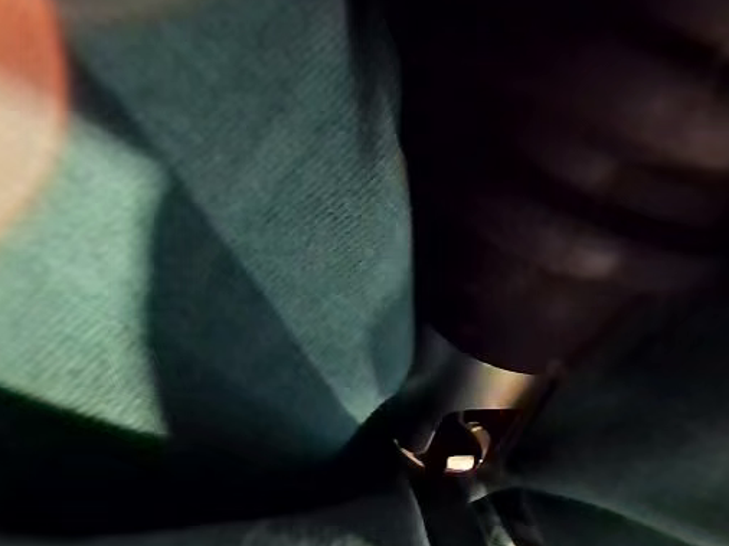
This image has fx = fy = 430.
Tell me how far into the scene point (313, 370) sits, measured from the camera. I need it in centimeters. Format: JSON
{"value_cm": 6.1}
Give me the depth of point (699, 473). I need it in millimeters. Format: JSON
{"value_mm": 58}
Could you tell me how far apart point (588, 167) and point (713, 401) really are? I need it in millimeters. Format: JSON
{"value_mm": 40}
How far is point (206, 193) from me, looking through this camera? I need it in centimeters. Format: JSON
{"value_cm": 5.1}
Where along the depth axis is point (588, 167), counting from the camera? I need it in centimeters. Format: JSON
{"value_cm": 6.4}
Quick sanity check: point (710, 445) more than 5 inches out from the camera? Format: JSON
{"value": false}
